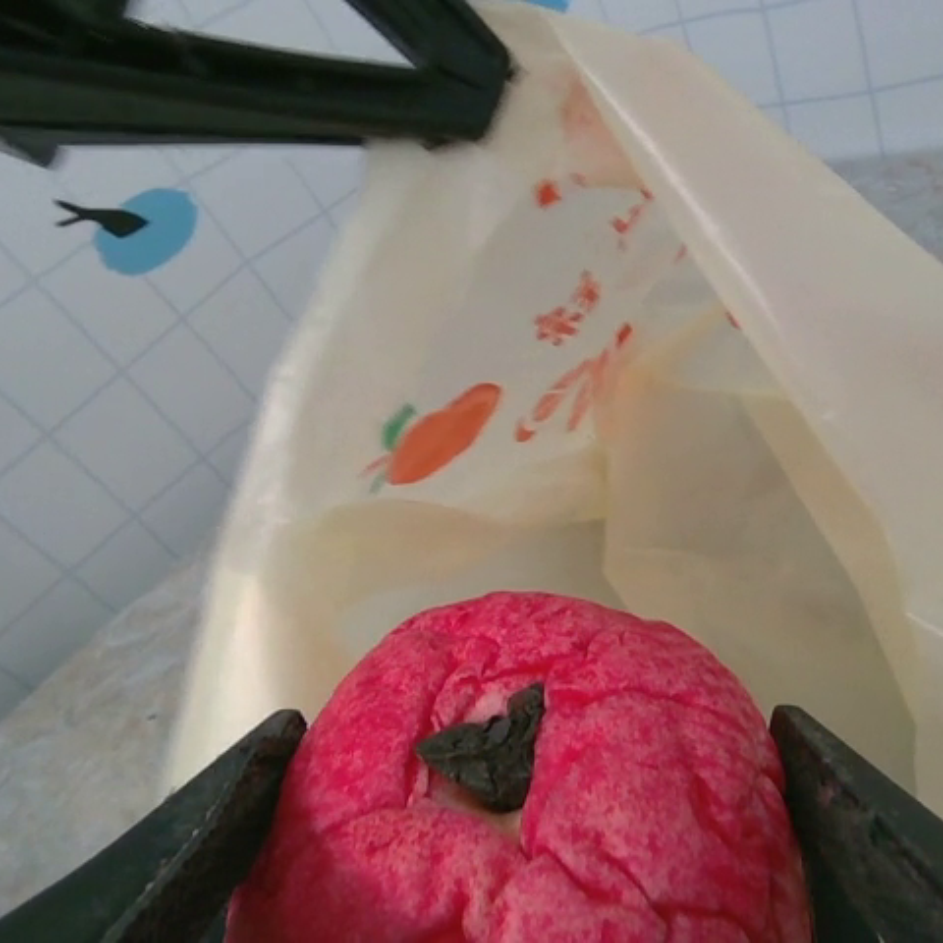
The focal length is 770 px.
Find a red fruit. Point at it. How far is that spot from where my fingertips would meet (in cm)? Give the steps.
Where the fingertips would meet: at (538, 753), depth ~ 9.5 cm
Red fruit: at (653, 833), depth ~ 6.5 cm
Ahead = object depth - fingertip depth = 6.5 - 9.5 = -3.0 cm
Right of the fingertips ~ 0.9 cm
Down from the fingertips ~ -0.4 cm
Total distance = sqrt(ahead**2 + right**2 + down**2) = sqrt((-3.0)**2 + 0.9**2 + (-0.4)**2) = 3.2 cm
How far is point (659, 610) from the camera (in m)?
0.343
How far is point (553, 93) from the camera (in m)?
0.136
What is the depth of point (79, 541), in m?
0.598
